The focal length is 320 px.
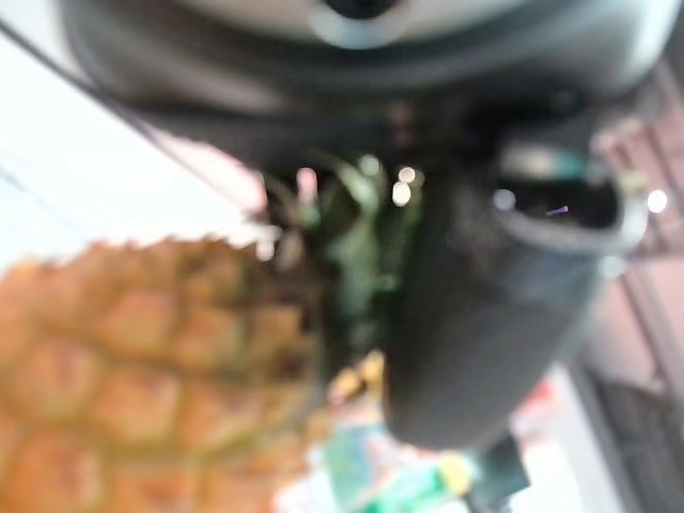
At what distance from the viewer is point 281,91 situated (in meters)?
0.05

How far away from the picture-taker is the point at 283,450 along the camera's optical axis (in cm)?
7.7

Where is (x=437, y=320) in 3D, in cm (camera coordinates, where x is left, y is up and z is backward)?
(-1.5, -1.0, -6.1)

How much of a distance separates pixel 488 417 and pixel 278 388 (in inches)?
1.88

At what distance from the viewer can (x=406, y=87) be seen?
0.05 metres

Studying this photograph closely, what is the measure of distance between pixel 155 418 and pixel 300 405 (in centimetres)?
3.1

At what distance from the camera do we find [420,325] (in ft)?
0.21

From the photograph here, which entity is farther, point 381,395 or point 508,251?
point 381,395

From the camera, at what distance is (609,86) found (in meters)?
0.04

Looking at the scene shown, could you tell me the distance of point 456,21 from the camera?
0.04m

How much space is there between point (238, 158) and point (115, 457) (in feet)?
0.20

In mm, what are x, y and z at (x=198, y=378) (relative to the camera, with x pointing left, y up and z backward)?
(33, -22, -67)

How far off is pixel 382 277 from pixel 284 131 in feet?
0.13

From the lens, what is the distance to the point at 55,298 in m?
0.07

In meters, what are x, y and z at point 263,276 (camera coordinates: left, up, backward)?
(0.025, -0.002, -0.087)

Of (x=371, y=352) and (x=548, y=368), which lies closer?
(x=548, y=368)

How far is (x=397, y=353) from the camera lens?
0.241 feet

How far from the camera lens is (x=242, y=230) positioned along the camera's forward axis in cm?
9.3

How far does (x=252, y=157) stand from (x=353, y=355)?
2.11 inches
